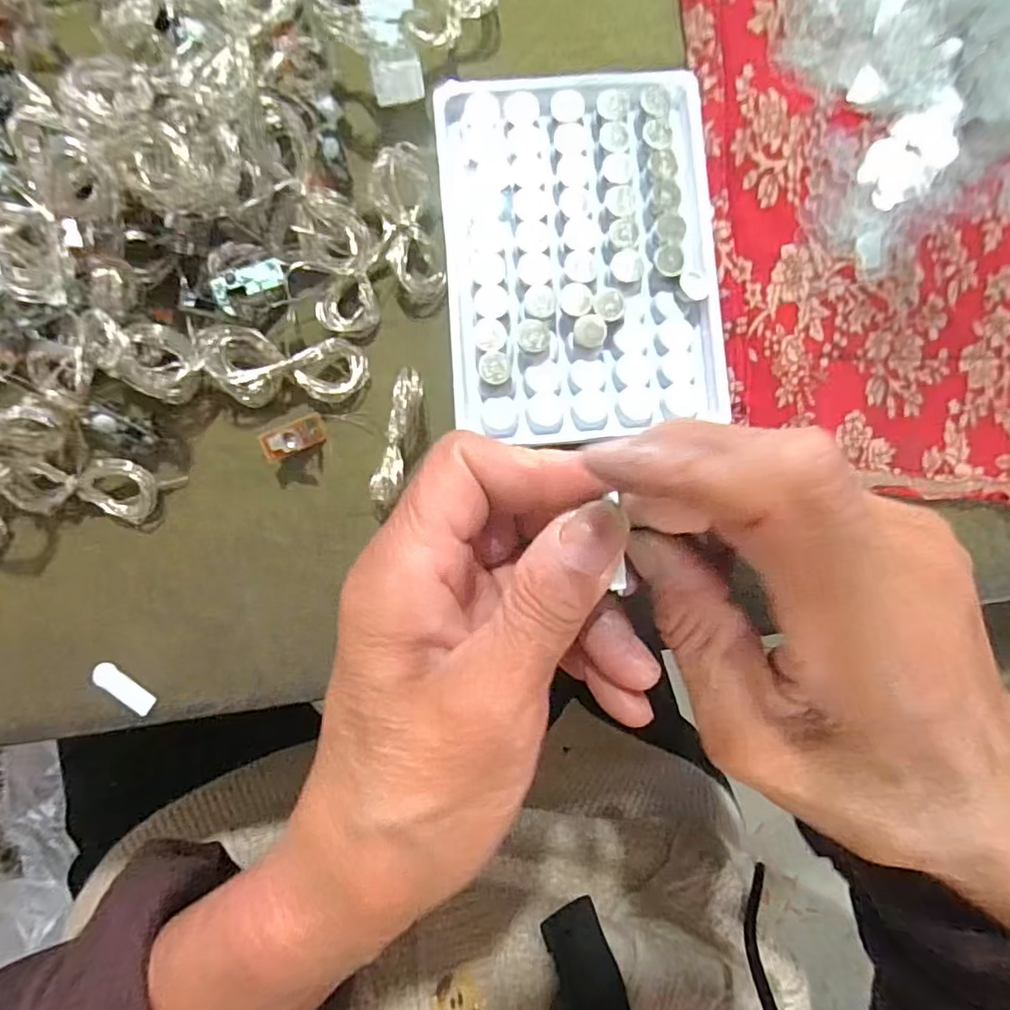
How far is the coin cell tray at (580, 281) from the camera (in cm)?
20.0
